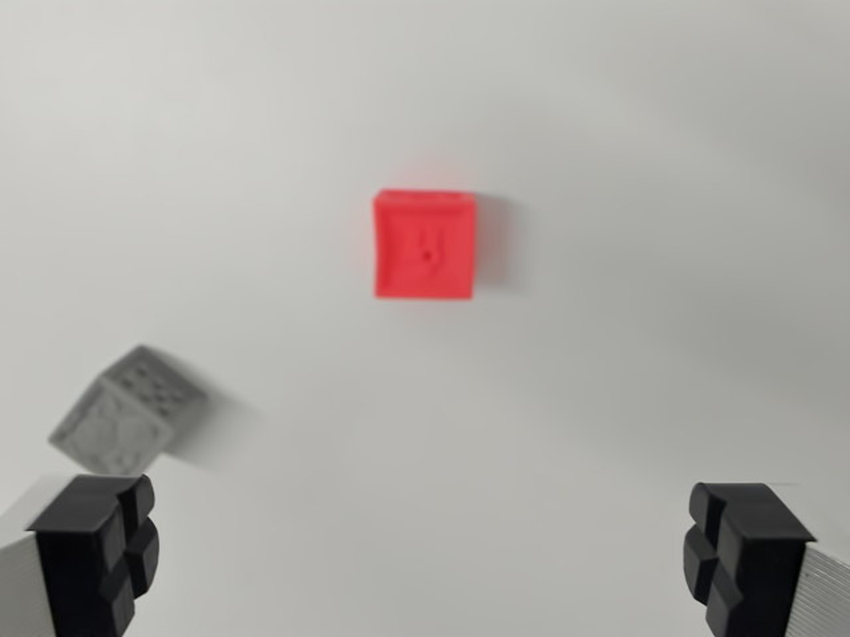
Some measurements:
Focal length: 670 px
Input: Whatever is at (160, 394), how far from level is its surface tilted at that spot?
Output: 90 deg.
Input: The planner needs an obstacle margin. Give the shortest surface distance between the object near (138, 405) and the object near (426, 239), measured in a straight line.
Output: 5.5 in.
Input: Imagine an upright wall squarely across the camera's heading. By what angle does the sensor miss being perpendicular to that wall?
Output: 16 deg.
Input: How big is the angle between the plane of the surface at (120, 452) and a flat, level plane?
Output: 4 deg.
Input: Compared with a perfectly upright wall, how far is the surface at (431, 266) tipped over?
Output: 79 deg.
